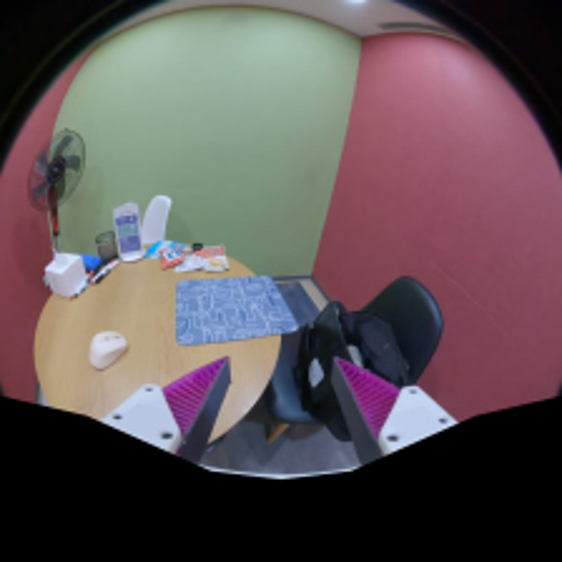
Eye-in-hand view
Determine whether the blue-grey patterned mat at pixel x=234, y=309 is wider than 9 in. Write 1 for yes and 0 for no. 1
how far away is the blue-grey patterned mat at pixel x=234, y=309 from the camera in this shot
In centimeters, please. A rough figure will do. Close to 56 cm.
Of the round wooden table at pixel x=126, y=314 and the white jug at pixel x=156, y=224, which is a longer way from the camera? The farther one is the white jug.
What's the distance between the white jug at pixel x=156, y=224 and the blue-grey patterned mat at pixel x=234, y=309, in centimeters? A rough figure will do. Roughly 84 cm.
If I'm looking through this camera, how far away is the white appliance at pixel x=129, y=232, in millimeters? 613 mm or so.
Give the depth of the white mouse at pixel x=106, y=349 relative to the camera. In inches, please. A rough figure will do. The white mouse at pixel x=106, y=349 sits about 13 in away.
